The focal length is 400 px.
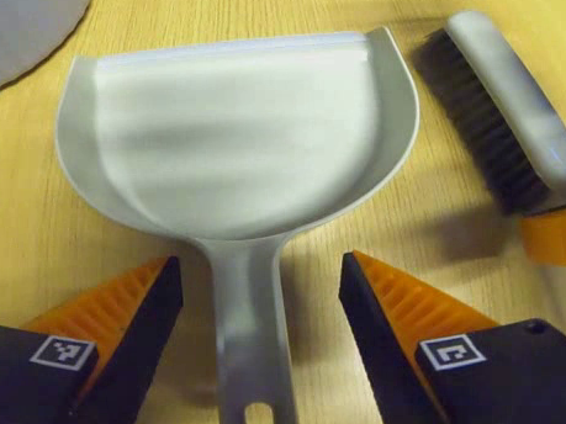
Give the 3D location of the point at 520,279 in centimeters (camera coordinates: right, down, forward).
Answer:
(13.1, 5.0, 18.9)

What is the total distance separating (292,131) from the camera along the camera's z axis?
209mm

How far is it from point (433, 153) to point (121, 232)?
0.18 m

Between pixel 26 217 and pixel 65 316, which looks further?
pixel 26 217

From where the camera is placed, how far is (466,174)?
0.21m

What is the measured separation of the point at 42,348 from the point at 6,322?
5.23 inches

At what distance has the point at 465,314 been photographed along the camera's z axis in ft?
0.36

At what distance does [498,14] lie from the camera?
0.25m

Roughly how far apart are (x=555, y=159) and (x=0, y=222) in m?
0.30

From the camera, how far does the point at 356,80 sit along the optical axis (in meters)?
0.22

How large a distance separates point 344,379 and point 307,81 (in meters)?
0.18

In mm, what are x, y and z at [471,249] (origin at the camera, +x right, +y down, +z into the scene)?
(100, 27, 195)

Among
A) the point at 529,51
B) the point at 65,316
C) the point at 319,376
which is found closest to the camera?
the point at 65,316

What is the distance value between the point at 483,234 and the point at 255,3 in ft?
0.76

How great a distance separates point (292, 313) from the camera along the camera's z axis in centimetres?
18.6

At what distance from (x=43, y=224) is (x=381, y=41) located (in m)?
0.23

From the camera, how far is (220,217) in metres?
0.19

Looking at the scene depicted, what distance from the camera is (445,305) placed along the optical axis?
11.7 cm

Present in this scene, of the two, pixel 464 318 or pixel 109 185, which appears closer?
pixel 464 318

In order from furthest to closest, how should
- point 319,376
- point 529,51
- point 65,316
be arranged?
1. point 529,51
2. point 319,376
3. point 65,316

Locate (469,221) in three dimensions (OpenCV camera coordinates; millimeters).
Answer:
(101, 10, 200)

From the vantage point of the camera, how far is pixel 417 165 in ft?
0.69
